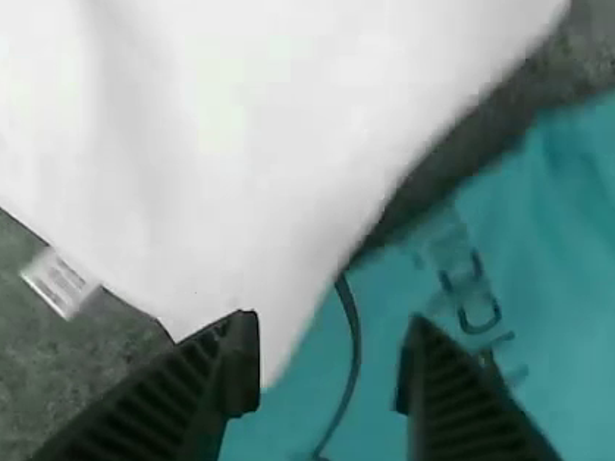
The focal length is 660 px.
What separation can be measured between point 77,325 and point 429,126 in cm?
11.4

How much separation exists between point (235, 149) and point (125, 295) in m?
0.051

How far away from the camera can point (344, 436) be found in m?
0.187

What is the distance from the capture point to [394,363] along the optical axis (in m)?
0.186

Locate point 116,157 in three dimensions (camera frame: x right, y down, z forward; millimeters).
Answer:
(-50, -19, 173)

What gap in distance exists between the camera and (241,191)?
0.183 metres

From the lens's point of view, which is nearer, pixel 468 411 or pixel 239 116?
pixel 468 411

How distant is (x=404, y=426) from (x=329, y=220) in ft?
0.206

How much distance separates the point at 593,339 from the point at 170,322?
0.123m

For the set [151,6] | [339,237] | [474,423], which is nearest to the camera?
[474,423]

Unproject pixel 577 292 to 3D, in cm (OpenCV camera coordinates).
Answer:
(7.8, 1.8, 19.1)

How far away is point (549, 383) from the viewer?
0.198 m

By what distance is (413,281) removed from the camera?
7.08 inches

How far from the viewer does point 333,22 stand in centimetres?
17.9

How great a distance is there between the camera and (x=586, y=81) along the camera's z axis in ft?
0.683

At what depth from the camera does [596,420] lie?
0.659 feet

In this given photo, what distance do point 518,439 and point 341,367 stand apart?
9.1cm

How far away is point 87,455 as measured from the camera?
0.297 ft

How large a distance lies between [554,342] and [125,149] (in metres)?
0.134

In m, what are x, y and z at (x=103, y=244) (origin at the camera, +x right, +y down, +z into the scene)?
(-0.055, 0.004, 0.178)

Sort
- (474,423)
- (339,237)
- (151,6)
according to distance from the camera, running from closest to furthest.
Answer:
(474,423), (151,6), (339,237)

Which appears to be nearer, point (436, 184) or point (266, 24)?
point (266, 24)

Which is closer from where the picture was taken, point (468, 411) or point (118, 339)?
point (468, 411)
